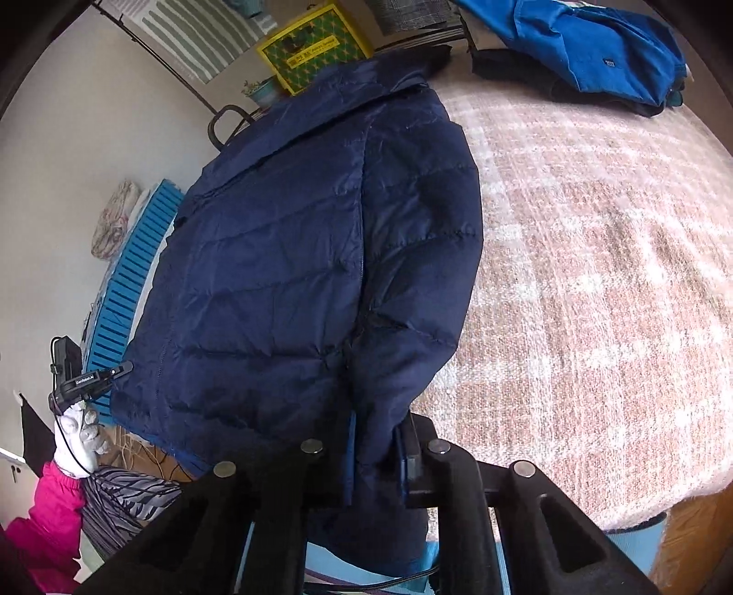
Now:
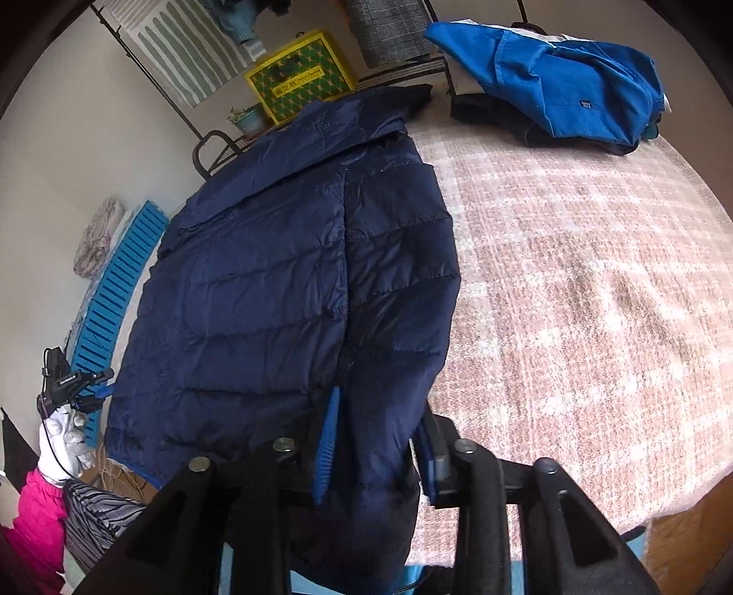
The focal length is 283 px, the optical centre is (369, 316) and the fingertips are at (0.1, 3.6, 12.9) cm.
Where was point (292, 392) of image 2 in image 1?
[302, 355]
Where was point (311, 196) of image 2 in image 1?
[328, 150]
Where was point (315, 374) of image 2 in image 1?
[328, 335]
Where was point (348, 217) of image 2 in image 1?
[367, 168]
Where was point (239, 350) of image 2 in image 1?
[245, 307]
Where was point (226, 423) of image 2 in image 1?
[232, 387]
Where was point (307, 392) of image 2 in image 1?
[319, 354]
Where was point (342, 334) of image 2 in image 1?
[358, 290]
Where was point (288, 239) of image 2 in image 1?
[301, 191]
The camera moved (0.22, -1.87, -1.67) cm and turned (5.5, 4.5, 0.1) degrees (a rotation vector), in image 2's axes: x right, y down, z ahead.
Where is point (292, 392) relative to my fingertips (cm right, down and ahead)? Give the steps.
In image 1: (302, 355)
Lens distortion: too large to triangulate
Depth by eye ≈ 17.5 cm
Right of the camera ≈ -5.0 cm
Down from the camera ≈ 5.0 cm
Offset = (right, down, depth) − fingertips = (-5.0, 5.0, 17.5) − (0.1, 3.6, 12.9) = (-5.1, 1.4, 4.6) cm
Would closing now pinch that exact spot? no
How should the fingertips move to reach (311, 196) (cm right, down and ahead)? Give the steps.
In image 1: (328, 150)
Lens distortion: too large to triangulate
Depth by eye ≈ 24.1 cm
Right of the camera ≈ -5.3 cm
Down from the camera ≈ -11.2 cm
Offset = (right, down, depth) − fingertips = (-5.3, -11.2, 24.1) − (0.1, 3.6, 12.9) = (-5.4, -14.8, 11.2) cm
Would closing now pinch that exact spot? no
